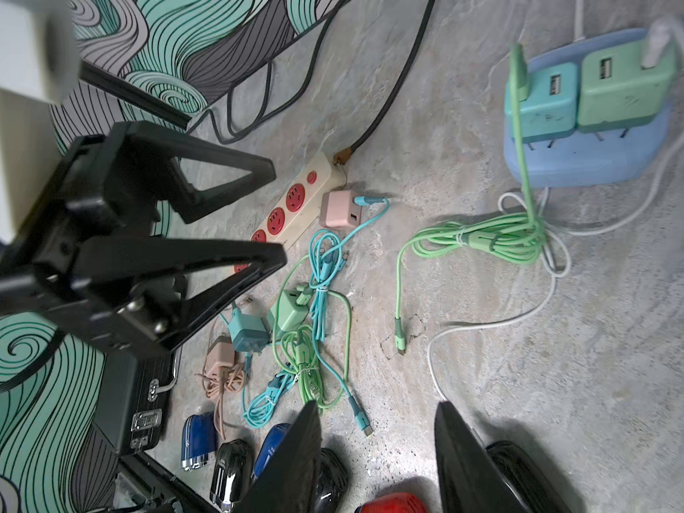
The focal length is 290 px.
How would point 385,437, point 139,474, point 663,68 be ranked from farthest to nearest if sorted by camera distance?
point 139,474 > point 385,437 > point 663,68

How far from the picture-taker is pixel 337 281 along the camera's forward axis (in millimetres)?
360

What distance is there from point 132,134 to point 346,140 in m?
0.26

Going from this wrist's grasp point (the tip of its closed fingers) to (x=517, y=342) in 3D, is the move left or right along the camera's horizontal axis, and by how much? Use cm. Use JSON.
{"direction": "right", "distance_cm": 13.4}

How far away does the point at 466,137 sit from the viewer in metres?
0.28

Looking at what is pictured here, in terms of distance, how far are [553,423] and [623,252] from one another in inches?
5.04

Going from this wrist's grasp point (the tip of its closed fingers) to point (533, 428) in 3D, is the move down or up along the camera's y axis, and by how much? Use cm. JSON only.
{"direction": "down", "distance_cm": 7.3}

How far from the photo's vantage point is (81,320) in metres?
0.14

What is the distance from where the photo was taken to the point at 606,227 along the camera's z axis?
0.642 ft

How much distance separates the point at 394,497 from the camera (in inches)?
9.78

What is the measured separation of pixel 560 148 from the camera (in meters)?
0.20

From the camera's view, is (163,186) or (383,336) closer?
(163,186)

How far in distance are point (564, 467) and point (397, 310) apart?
6.43 inches

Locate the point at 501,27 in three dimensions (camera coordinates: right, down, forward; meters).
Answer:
(0.165, -0.221, 0.278)

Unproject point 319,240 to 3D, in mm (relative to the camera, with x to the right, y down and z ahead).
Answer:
(-23, -17, 345)

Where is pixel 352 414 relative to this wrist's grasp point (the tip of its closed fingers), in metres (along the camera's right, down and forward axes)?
(0.002, 0.110, 0.218)

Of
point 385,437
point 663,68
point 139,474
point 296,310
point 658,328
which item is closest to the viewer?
point 663,68

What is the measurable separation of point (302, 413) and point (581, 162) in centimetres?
23.6

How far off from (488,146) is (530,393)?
207 millimetres

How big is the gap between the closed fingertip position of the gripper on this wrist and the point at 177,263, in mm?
108

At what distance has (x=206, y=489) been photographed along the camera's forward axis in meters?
0.46

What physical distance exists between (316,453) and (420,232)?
23.7 cm

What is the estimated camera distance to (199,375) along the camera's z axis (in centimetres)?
53.8

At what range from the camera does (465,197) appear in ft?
0.89

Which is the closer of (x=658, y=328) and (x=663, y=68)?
(x=663, y=68)

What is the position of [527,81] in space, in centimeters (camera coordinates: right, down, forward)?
(11.9, -10.4, 17.0)

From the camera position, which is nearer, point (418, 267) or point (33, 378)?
point (418, 267)
